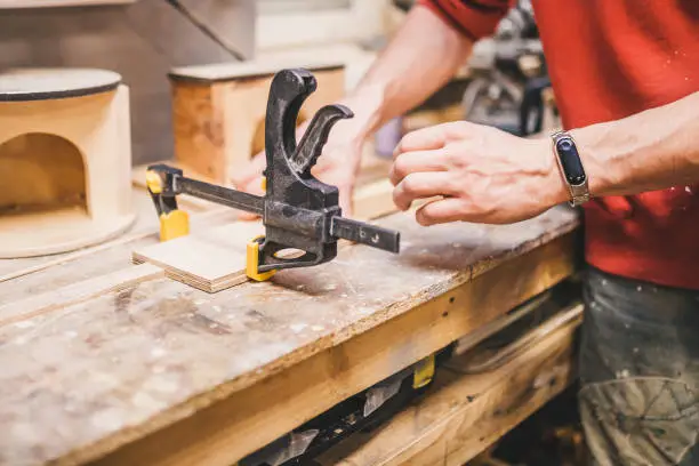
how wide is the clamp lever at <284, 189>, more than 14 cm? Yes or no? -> Yes
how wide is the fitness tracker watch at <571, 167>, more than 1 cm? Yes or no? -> Yes
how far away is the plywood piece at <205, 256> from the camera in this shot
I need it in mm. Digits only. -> 1103
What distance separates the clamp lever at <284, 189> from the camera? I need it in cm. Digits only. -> 103.3
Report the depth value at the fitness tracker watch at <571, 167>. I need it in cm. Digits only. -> 106.4
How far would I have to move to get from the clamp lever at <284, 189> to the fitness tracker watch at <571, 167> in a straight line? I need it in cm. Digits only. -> 26.5
